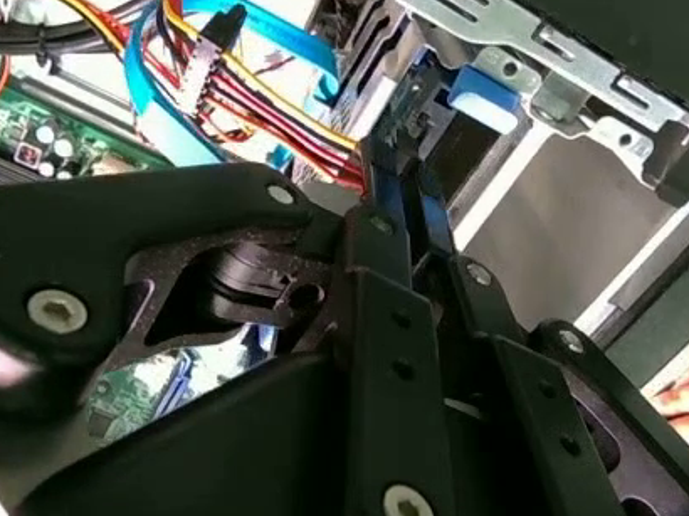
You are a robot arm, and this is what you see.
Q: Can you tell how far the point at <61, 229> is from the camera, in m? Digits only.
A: 0.081
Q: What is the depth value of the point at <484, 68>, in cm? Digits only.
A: 15.5
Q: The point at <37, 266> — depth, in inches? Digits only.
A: 2.9
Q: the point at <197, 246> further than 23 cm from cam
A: no
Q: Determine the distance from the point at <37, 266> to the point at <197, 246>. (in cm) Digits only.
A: 2.6
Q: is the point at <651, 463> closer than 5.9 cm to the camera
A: no
